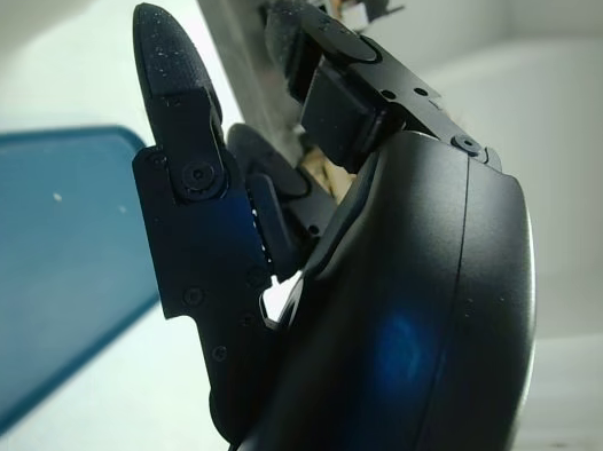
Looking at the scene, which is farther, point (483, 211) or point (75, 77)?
point (75, 77)

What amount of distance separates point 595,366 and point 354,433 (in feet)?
13.574

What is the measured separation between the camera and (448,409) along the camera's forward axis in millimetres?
54

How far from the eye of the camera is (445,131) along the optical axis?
0.292ft

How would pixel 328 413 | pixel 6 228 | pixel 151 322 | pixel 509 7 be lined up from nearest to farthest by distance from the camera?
pixel 328 413 < pixel 6 228 < pixel 151 322 < pixel 509 7

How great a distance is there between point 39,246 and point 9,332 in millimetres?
61

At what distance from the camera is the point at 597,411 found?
2989mm

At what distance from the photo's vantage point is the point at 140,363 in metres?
0.316

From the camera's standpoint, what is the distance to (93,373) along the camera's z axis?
10.80 inches

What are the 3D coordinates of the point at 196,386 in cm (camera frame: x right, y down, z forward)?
(-11.6, 17.7, 38.3)

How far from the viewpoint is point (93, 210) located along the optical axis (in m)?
0.288

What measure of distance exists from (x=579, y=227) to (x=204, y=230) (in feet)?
13.361

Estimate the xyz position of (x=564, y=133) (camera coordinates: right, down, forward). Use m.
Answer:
(2.239, -0.788, 2.962)

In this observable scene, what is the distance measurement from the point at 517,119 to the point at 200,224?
3644mm

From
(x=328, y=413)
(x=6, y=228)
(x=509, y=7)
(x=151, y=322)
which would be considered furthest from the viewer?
(x=509, y=7)

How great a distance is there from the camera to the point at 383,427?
2.05 inches

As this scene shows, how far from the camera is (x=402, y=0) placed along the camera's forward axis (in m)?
3.309

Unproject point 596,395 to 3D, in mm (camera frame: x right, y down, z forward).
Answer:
(2517, 1451, 3024)

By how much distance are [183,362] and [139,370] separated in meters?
0.059

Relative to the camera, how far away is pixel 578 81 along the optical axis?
2.784 meters

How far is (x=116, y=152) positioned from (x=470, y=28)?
378.1cm

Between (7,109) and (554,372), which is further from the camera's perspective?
(554,372)

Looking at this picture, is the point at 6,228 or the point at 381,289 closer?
the point at 381,289
